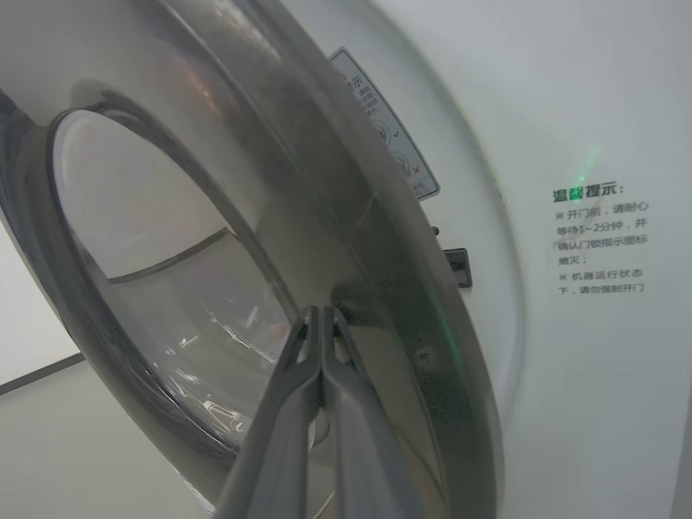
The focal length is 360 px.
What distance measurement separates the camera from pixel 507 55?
116 mm

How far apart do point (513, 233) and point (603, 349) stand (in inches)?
2.25

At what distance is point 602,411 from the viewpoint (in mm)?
154

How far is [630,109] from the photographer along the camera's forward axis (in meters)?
0.110

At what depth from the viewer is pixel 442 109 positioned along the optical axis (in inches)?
5.18

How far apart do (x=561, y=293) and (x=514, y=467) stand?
0.105 m

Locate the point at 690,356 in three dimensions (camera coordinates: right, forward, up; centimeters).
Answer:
(12.3, 13.3, -3.5)

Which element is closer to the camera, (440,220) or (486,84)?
(486,84)

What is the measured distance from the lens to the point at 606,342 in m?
0.141

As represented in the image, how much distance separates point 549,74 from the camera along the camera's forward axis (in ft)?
0.375

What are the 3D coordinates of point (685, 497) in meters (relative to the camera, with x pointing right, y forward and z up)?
(0.148, 0.159, -0.104)

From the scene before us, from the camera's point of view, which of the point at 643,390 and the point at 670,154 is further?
the point at 643,390

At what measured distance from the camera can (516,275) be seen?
14.5 centimetres

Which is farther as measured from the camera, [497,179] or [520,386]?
[520,386]

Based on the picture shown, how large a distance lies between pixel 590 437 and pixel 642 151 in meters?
0.123

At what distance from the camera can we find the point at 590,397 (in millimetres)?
154

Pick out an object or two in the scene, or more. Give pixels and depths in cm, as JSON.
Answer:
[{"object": "washing machine", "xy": [605, 361], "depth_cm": 14.5}]

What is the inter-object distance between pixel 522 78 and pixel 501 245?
2.31 inches
